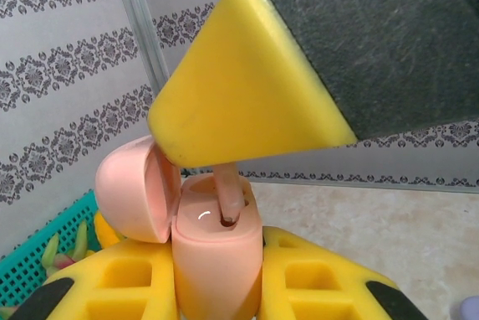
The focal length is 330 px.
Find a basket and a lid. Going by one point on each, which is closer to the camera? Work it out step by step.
Basket: pixel (7, 285), depth: about 47.5 cm
Lid: pixel (137, 181), depth: about 6.6 cm
Comparison: 6.6 < 47.5
Answer: lid
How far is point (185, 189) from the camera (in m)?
0.09
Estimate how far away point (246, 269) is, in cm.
6.4
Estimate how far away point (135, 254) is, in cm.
7.0
